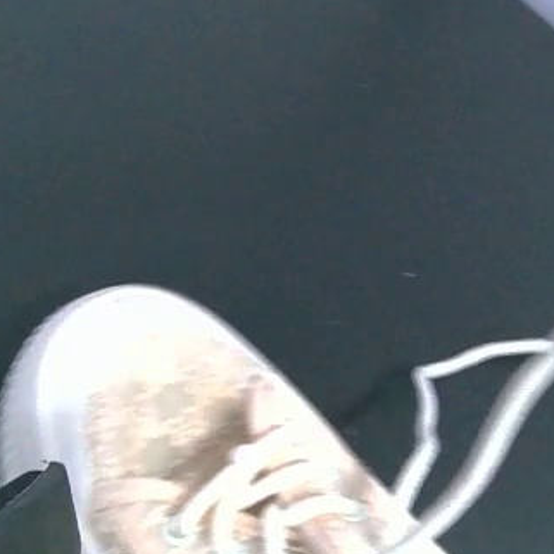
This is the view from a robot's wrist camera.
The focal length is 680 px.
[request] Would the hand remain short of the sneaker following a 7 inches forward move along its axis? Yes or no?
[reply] no
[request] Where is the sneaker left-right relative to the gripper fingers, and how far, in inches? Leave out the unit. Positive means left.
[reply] +1.2
